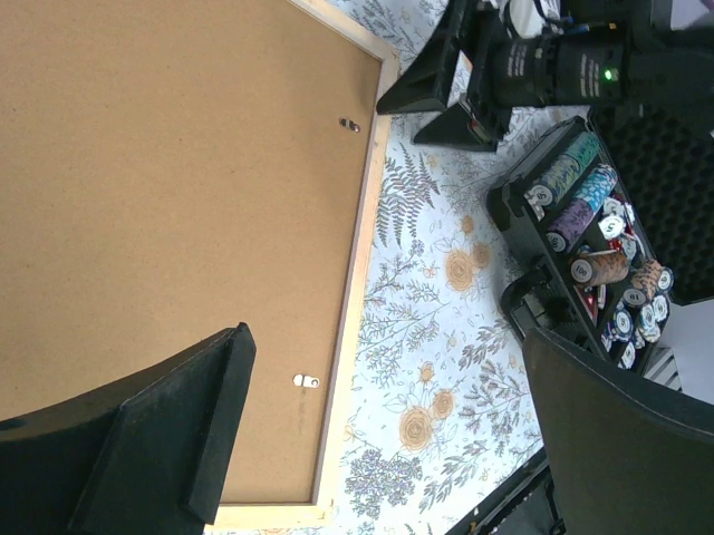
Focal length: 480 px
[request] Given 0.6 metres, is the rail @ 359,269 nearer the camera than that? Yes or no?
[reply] yes
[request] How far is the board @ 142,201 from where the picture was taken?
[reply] Around 0.345 metres.
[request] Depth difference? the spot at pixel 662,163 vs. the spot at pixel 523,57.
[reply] 0.236 metres behind.
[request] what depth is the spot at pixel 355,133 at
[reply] Depth: 0.458 metres.
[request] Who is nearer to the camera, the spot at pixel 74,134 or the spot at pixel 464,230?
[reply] Closer: the spot at pixel 74,134
